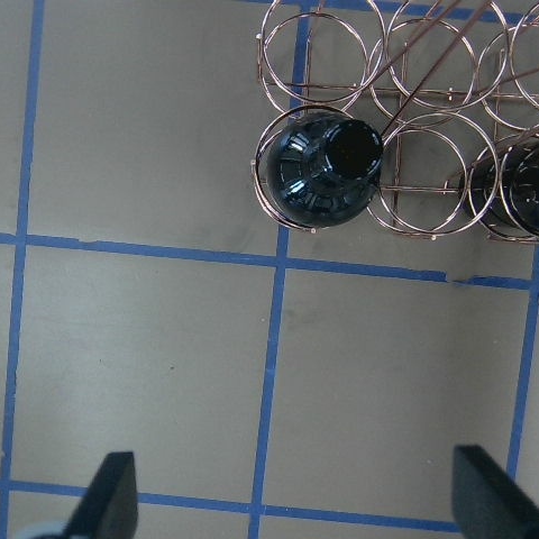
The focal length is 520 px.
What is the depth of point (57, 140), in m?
0.48
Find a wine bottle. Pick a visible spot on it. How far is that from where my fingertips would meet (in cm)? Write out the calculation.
Where the fingertips would meet: at (291, 461), depth ≈ 16.0 cm
Wine bottle: at (325, 157), depth ≈ 22.8 cm
Ahead = object depth − fingertip depth = 22.8 − 16.0 = 6.8 cm
Right of the fingertips ≈ 1.9 cm
Down from the fingertips ≈ -10.8 cm
Straight-line distance = √(ahead² + right² + down²) = √(6.8² + 1.9² + (-10.8)²) = 12.9 cm
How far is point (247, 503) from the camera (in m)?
0.50
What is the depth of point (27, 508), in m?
0.50
